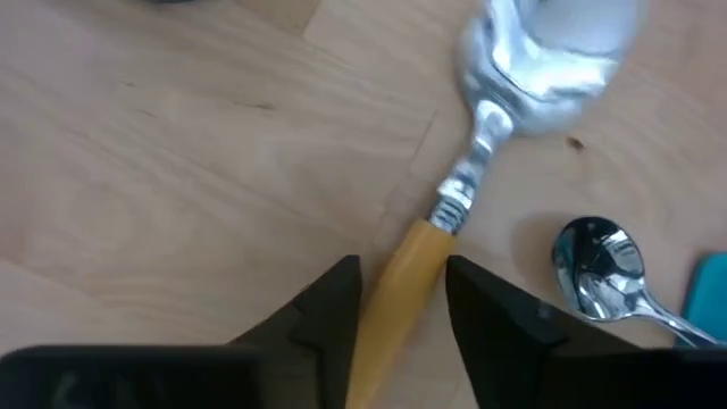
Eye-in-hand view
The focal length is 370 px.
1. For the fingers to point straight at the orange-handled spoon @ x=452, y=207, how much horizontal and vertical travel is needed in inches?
0.5 to the right, then 0.8 up
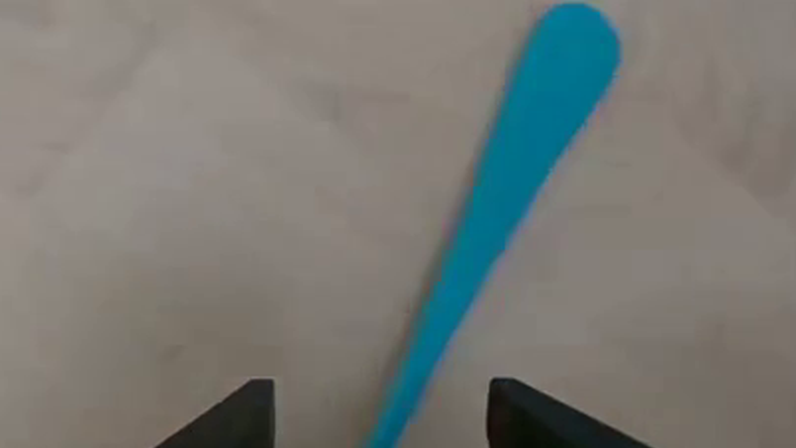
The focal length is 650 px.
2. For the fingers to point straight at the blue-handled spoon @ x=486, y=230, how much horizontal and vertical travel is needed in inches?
0.9 to the right, then 0.8 up
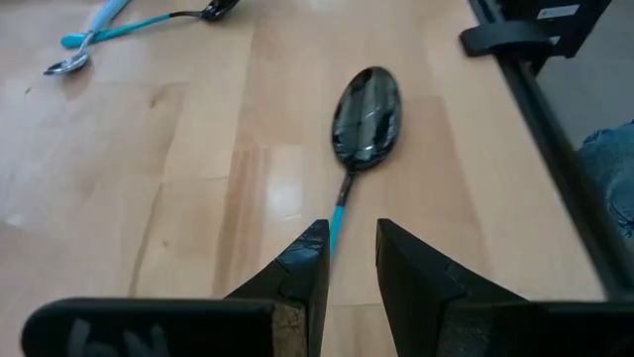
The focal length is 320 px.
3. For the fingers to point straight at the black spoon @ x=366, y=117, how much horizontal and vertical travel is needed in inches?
0.6 to the right, then 1.1 up
